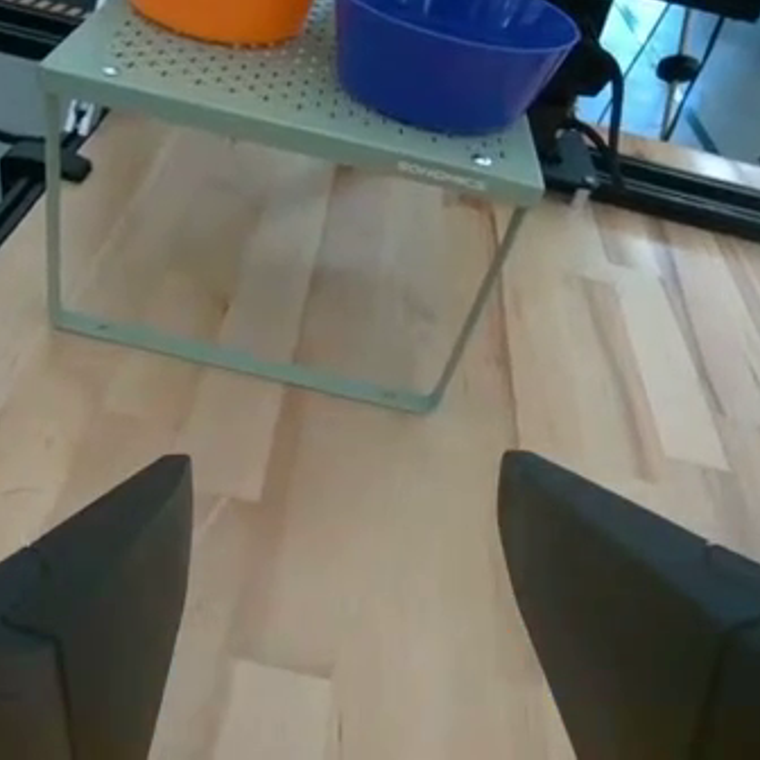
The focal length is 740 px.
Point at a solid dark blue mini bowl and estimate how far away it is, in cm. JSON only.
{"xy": [453, 44], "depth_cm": 30.3}
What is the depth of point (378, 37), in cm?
32.0
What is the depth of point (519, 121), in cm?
36.7
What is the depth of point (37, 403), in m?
0.38
